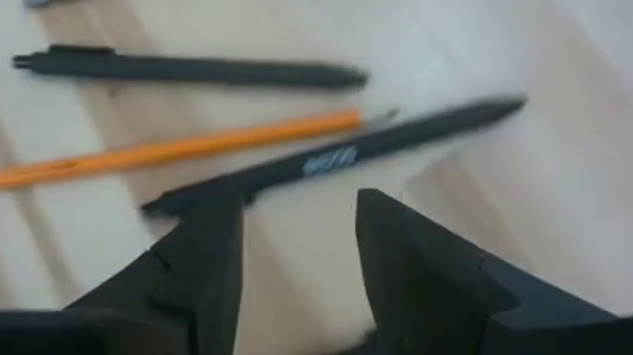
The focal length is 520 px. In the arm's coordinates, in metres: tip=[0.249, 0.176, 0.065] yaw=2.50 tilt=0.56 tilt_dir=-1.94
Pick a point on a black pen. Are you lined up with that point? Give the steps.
Black pen: at (333, 156)
Spot straight below the gripper: (321, 209)
Error right in the picture ~ 0.005 m
Error up in the picture ~ 0.019 m
Picture right, in the arm's axes = (cos(yaw), sin(yaw)) = (cos(2.50), sin(2.50)) = (-0.801, 0.598)
Picture up, in the arm's axes = (-sin(yaw), cos(yaw)) = (-0.598, -0.801)
Move = error right * picture right + error up * picture up = 0.005 * (-0.801, 0.598) + 0.019 * (-0.598, -0.801) = (-0.015, -0.012) m
Goal = tip + move = (0.249, 0.176) + (-0.015, -0.012) = (0.234, 0.164) m
Length of the move = sqrt((-0.015)**2 + (-0.012)**2) = 0.019 m
Lined up (within 0.02 m)? 0.019 < 0.02, so yes
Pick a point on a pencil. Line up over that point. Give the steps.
Pencil: at (168, 152)
Spot straight below the gripper: (321, 209)
Error right in the picture ~ -0.058 m
Error up in the picture ~ 0.021 m
Picture right, in the arm's axes = (cos(yaw), sin(yaw)) = (cos(2.50), sin(2.50)) = (-0.801, 0.598)
Picture up, in the arm's axes = (-sin(yaw), cos(yaw)) = (-0.598, -0.801)
Move = error right * picture right + error up * picture up = -0.058 * (-0.801, 0.598) + 0.021 * (-0.598, -0.801) = (0.034, -0.052) m
Goal = tip + move = (0.249, 0.176) + (0.034, -0.052) = (0.283, 0.124) m
Length of the move = sqrt(0.034**2 + (-0.052)**2) = 0.062 m
Lined up to begin with (within 0.02 m)? 0.062 >= 0.02, so no
